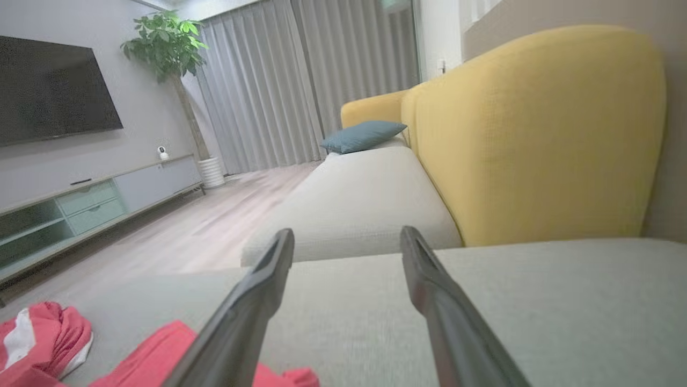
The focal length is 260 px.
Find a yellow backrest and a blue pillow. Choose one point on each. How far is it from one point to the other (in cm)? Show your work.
Yellow backrest: at (538, 128), depth ≈ 42.1 cm
Blue pillow: at (363, 136), depth ≈ 166.5 cm
Difference in the image plane ≈ 40.4 cm
Depth difference = 166.5 - 42.1 = 124.4 cm
Distance = √(difference in the image plane² + depth difference²) = √(40.4² + 124.4²) = 130.8 cm
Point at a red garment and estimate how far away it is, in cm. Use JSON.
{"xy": [63, 345], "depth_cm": 33.0}
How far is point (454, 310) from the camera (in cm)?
7.0
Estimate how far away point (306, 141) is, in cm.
378.2
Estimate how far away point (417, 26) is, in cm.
292.4
